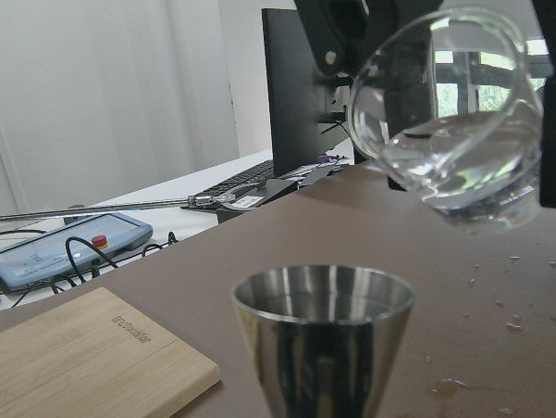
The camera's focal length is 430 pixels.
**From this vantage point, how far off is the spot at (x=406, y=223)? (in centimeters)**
67.2 centimeters

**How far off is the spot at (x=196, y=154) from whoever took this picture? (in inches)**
103.1 inches

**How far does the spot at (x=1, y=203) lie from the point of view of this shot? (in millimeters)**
2204 millimeters

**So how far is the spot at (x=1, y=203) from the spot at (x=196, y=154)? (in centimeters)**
104.8 centimeters

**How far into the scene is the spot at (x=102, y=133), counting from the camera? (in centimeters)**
254.0 centimeters

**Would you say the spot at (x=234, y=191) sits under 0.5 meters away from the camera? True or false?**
false

